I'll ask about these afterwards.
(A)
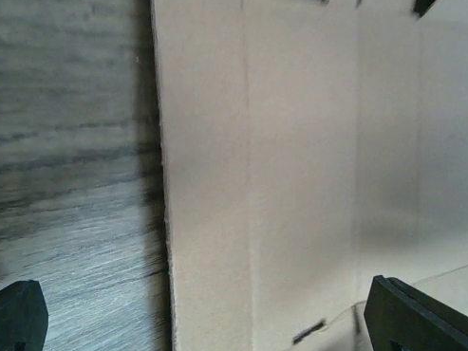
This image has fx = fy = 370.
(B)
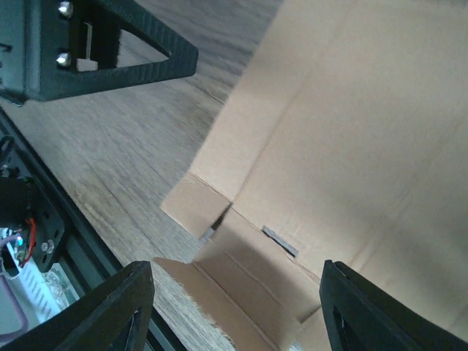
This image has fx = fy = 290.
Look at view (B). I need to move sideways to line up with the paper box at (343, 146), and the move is 2.7 inches right.
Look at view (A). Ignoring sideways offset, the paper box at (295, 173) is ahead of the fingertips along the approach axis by 3.8 inches.
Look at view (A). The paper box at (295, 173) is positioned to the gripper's right.
